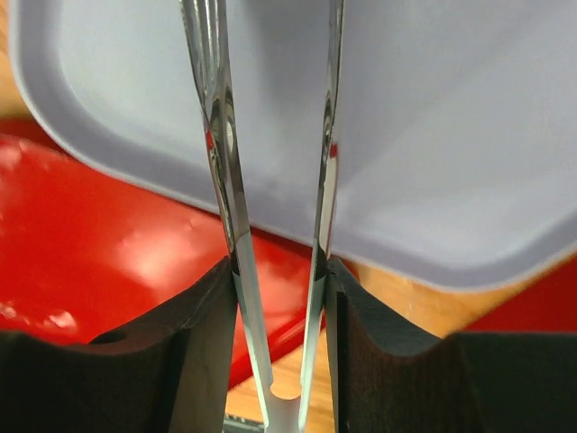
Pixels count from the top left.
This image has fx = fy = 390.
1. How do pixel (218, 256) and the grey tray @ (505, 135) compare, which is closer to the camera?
the grey tray @ (505, 135)
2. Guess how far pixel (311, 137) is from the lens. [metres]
0.143 m
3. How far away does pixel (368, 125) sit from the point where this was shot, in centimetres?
13.9 cm
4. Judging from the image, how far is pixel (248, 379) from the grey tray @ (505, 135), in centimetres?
24.4 cm
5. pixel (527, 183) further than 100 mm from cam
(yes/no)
yes
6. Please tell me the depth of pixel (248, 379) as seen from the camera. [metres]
0.295 m
